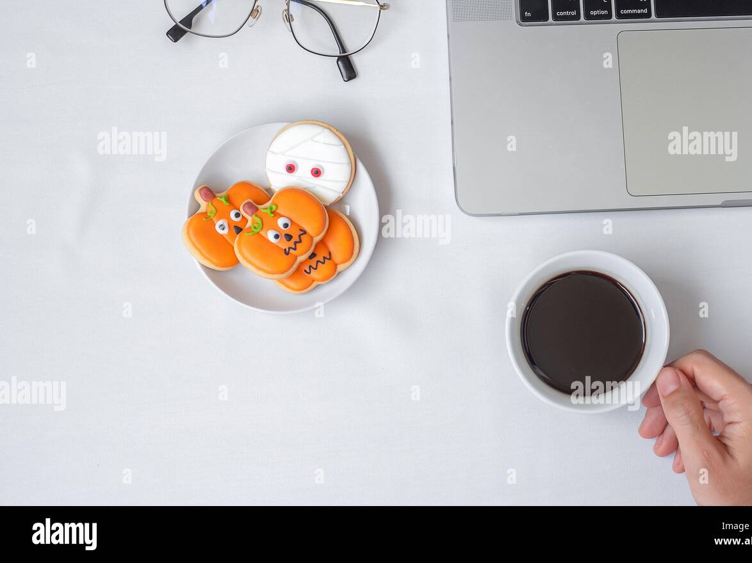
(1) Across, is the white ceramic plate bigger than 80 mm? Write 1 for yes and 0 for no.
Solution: 1
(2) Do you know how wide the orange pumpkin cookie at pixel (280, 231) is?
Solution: 57 mm
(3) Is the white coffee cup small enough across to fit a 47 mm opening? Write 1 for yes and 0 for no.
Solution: 0
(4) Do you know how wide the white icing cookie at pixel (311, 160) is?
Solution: 54 mm
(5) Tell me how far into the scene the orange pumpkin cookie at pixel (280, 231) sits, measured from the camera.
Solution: 437 mm
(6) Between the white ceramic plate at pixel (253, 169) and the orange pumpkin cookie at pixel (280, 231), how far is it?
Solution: 57 mm
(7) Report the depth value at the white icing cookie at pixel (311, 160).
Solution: 454 mm
